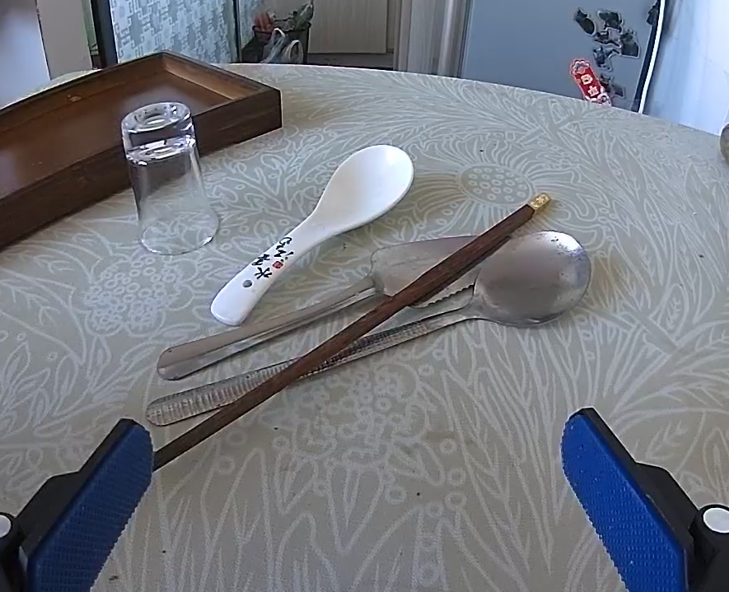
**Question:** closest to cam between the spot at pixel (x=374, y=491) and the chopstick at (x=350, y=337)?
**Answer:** The spot at pixel (x=374, y=491), it seems.

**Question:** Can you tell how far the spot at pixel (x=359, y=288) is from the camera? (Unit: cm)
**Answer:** Its depth is about 21.8cm.

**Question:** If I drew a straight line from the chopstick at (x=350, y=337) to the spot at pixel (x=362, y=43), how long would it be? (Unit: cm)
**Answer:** Best guess: 217.1cm.

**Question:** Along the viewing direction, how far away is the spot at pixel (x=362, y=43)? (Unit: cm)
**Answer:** Close to 203.9cm.

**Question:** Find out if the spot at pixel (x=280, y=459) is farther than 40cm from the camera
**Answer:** no

